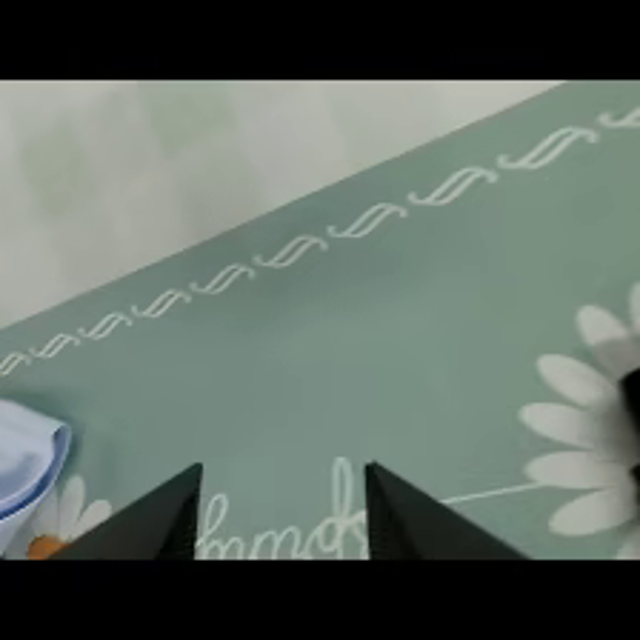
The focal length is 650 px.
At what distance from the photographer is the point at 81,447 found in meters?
0.352

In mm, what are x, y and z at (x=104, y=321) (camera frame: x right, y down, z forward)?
(-89, -17, 335)

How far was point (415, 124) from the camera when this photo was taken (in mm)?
261

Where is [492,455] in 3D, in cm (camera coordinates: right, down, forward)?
(8.5, 4.0, 25.8)

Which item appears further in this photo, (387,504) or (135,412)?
(135,412)

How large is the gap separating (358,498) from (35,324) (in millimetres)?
197

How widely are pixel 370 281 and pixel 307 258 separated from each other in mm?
30

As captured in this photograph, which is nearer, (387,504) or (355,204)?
(387,504)

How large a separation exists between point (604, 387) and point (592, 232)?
56 millimetres

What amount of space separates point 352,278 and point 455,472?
0.090 m

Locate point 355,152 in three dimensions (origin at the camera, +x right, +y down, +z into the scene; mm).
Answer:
(32, -85, 273)

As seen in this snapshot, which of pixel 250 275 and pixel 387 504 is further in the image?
pixel 250 275

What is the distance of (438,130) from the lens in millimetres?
258

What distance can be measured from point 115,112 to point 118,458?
0.569 ft

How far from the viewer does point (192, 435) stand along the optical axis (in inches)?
12.57

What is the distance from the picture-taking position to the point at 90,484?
0.353 metres

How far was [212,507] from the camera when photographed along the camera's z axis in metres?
0.319

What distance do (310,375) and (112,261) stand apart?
0.392 feet

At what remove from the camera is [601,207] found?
23.4 centimetres

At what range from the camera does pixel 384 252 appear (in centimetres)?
27.0

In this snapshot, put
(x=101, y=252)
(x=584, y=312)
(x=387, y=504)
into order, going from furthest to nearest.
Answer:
(x=101, y=252)
(x=584, y=312)
(x=387, y=504)

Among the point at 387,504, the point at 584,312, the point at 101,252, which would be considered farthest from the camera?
the point at 101,252

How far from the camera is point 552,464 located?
25.0 centimetres
